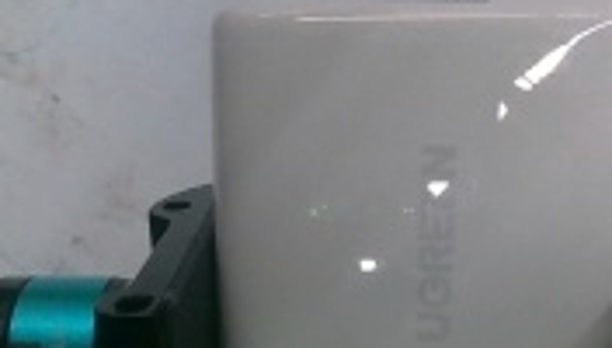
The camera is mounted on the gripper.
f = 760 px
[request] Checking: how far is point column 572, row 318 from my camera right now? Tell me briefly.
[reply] Roughly 0.088 m.
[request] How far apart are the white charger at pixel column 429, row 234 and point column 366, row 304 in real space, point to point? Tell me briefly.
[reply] About 0.011 m.
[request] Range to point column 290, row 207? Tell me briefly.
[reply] About 0.089 m from the camera.
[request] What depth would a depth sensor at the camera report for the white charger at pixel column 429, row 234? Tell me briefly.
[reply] It's roughly 0.088 m from the lens.
